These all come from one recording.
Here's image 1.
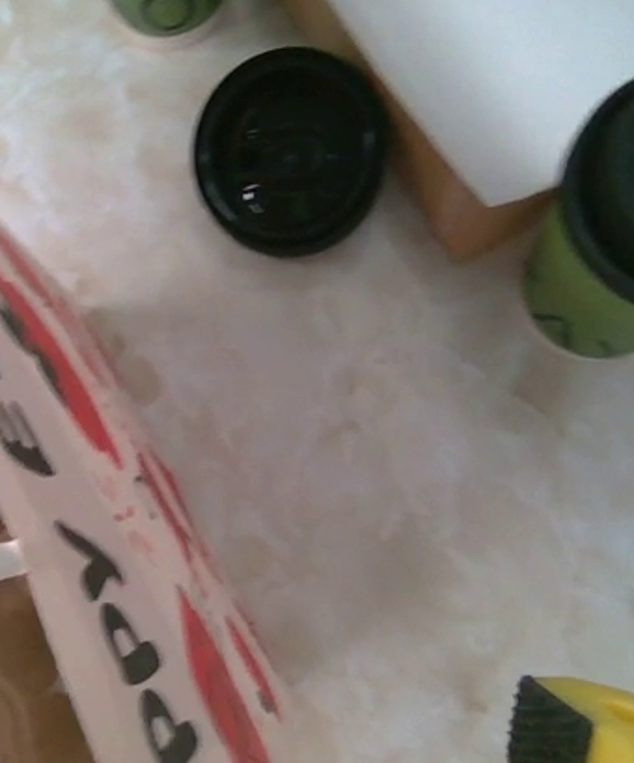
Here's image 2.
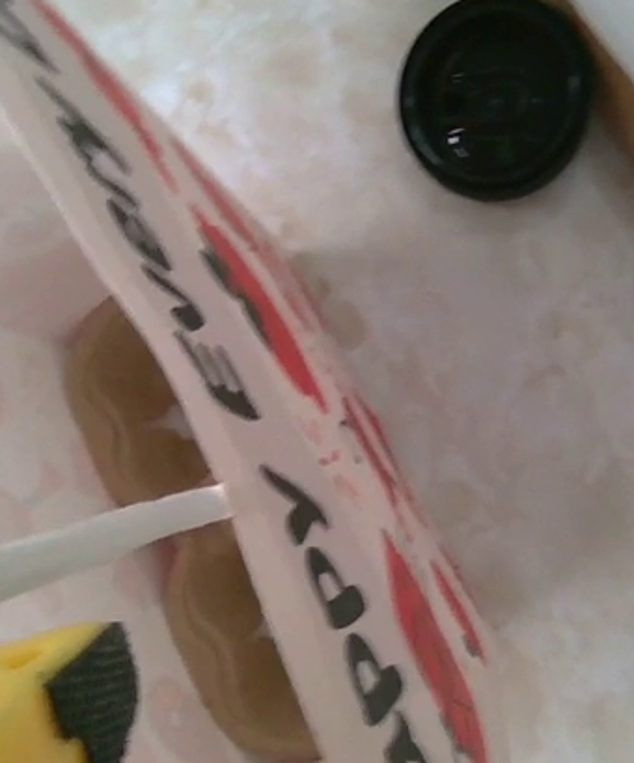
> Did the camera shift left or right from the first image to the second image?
left
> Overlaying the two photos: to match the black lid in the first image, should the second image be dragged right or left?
left
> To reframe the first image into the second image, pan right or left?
left
